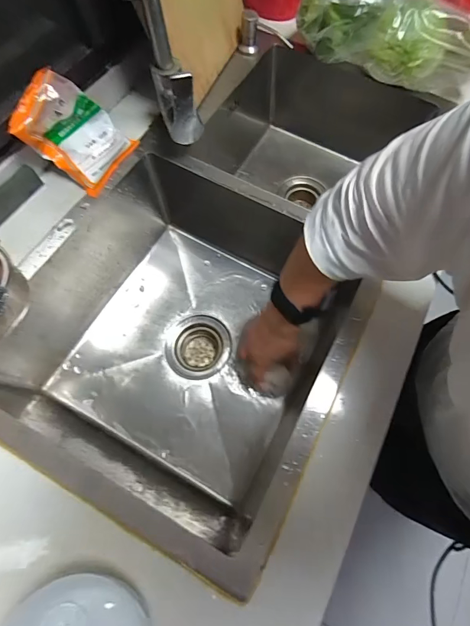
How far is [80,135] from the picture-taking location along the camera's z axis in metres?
0.515

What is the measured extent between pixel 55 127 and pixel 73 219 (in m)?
0.128

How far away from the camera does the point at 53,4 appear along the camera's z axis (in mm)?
450

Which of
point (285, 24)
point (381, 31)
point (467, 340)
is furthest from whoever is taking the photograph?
point (285, 24)

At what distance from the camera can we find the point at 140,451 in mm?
592

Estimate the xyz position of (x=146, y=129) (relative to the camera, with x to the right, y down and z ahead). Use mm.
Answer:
(-141, -305, 589)

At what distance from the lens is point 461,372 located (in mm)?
300

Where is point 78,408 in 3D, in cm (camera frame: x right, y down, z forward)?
(-23.6, 13.8, 61.8)

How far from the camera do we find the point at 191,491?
1.866ft

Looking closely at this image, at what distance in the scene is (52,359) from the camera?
0.637 m

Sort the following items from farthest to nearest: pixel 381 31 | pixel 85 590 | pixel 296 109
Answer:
pixel 296 109
pixel 381 31
pixel 85 590

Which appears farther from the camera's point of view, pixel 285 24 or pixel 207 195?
pixel 285 24

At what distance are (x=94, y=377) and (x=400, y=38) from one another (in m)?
0.727

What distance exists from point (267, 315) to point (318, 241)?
162 millimetres

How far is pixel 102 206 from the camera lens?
22.64 inches

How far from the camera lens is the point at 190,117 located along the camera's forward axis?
481mm

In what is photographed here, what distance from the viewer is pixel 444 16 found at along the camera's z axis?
480 millimetres

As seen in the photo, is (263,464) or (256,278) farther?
(256,278)

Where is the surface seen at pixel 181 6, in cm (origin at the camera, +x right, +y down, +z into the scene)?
(-8.0, -46.3, 51.4)

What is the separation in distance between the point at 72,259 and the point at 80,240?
3.2 cm

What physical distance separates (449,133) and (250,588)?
42.8 cm

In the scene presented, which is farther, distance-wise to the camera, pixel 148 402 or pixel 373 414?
pixel 148 402

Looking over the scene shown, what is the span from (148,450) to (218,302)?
25.9cm
